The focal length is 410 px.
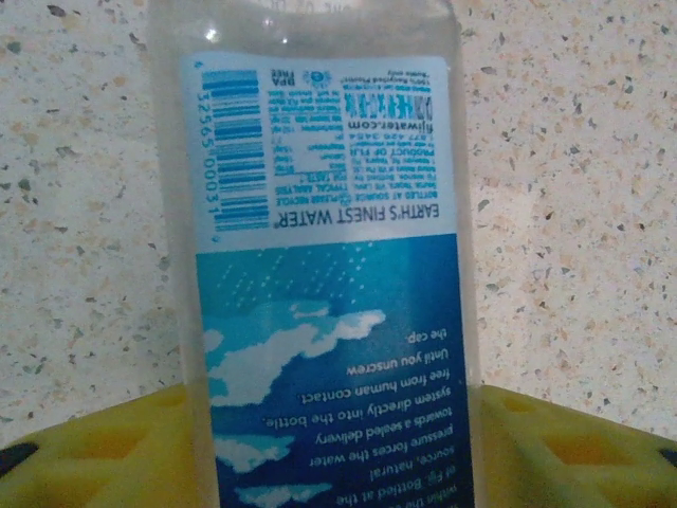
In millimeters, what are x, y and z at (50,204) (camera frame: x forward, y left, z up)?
(100, 71, 12)

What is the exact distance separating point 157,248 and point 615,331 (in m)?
0.146

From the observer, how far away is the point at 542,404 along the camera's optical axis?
0.077 metres

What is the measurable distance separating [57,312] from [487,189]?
0.122m

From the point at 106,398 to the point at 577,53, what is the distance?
0.171 meters

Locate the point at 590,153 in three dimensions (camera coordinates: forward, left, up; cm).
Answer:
(13.2, -8.2, 3.2)

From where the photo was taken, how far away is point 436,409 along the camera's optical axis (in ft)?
0.210

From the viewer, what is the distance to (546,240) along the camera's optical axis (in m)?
0.130

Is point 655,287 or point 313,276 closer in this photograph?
point 313,276

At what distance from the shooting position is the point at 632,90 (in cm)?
13.5

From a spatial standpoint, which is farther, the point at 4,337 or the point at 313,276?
the point at 4,337

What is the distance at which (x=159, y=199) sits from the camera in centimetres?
10.6

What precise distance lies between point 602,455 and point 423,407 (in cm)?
3.0

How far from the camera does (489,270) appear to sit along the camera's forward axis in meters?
0.126

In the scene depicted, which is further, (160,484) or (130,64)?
(130,64)

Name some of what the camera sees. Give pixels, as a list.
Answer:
- clear plastic water bottle (327, 265)

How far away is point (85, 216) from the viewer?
10.2 centimetres

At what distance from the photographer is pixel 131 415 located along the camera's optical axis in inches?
2.87
